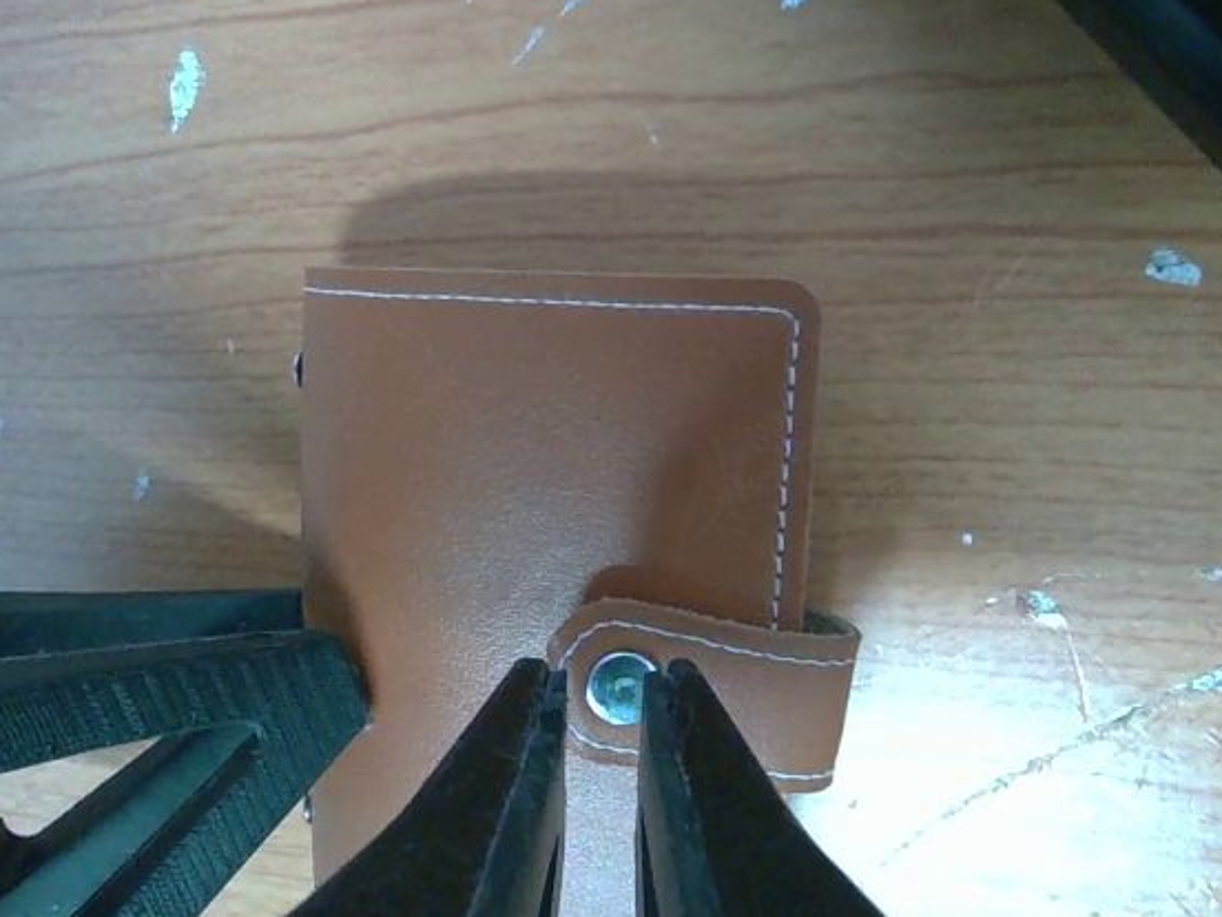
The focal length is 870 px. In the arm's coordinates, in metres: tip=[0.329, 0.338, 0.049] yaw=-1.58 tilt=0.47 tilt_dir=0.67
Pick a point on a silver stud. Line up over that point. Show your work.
Silver stud: at (616, 676)
Going straight down, the gripper lands at: (646, 649)
Offset right in the image ≈ -0.004 m
Offset up in the image ≈ -0.004 m
Image right, in the arm's axes = (cos(yaw), sin(yaw)) = (cos(-1.58), sin(-1.58)) = (-0.009, -1.000)
Image up, in the arm's axes = (-sin(yaw), cos(yaw)) = (1.000, -0.009)
Move = offset right · image right + offset up · image up = -0.004 · (-0.009, -1.000) + (-0.004) · (1.000, -0.009) = (-0.004, 0.004) m
Goal = tip + move = (0.329, 0.338) + (-0.004, 0.004) = (0.325, 0.342) m
Distance to move = √((-0.004)² + 0.004²) = 0.006 m
Lined up already (within 0.02 m)? 0.006 < 0.02, so yes
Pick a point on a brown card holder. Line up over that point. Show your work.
Brown card holder: at (558, 466)
Going straight down, the gripper lands at: (646, 649)
Offset right in the image ≈ -0.012 m
Offset up in the image ≈ 0.022 m
Image right, in the arm's axes = (cos(yaw), sin(yaw)) = (cos(-1.58), sin(-1.58)) = (-0.009, -1.000)
Image up, in the arm's axes = (-sin(yaw), cos(yaw)) = (1.000, -0.009)
Move = offset right · image right + offset up · image up = -0.012 · (-0.009, -1.000) + 0.022 · (1.000, -0.009) = (0.022, 0.012) m
Goal = tip + move = (0.329, 0.338) + (0.022, 0.012) = (0.351, 0.350) m
Distance to move = √(0.022² + 0.012²) = 0.025 m
Lined up already (within 0.02 m)? 0.025 ≥ 0.02, so no
